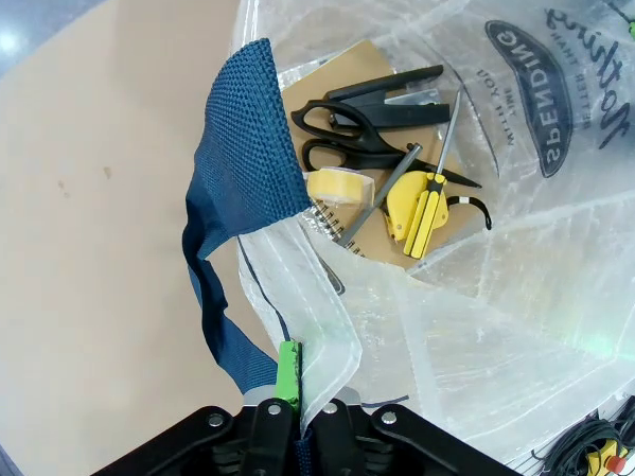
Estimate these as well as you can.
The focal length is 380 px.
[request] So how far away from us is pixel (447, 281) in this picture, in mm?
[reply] 379
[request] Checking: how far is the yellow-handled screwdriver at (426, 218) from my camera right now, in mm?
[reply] 359
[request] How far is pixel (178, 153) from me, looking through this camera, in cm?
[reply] 35.6
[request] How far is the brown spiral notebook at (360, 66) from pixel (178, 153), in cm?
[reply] 19.9
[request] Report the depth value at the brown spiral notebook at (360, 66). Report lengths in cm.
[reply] 35.2
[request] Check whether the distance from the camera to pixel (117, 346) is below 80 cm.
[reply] yes
